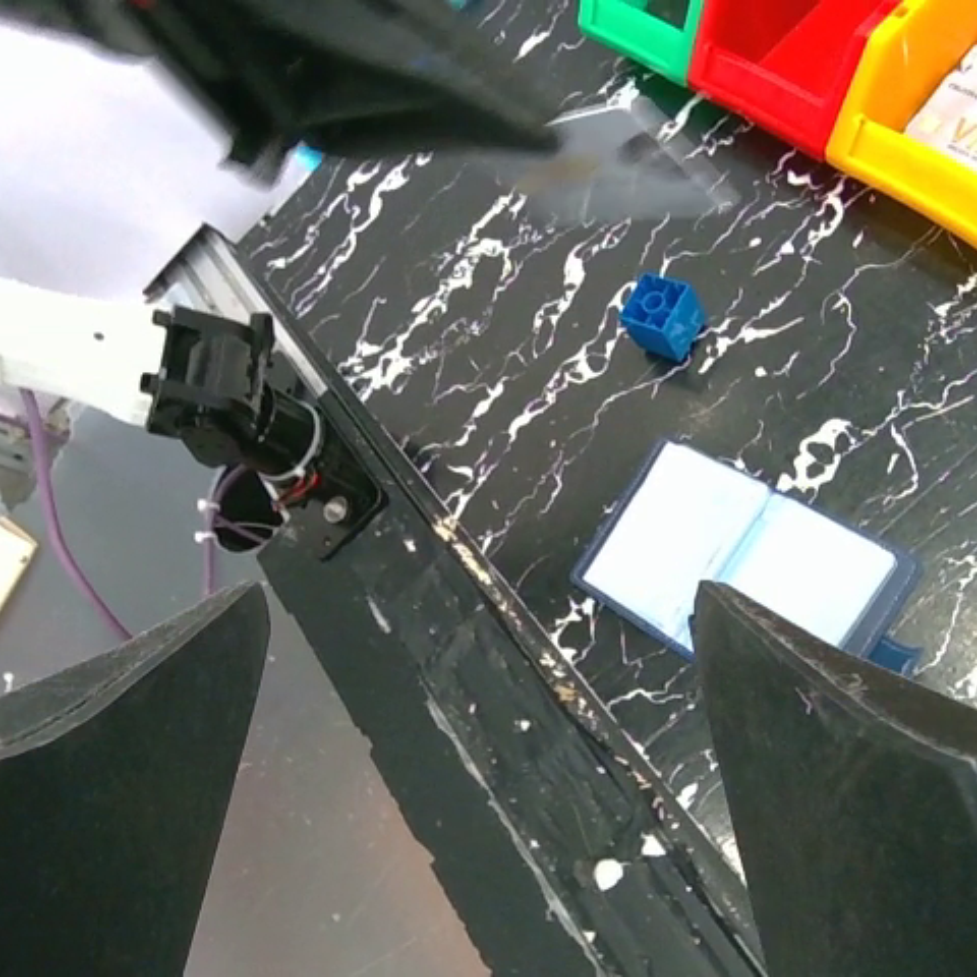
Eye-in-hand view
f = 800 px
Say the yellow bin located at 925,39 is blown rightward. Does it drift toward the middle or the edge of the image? the edge
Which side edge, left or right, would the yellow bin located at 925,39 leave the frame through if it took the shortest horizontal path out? right
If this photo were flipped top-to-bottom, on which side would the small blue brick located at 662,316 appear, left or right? right
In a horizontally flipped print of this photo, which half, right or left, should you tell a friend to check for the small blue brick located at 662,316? left
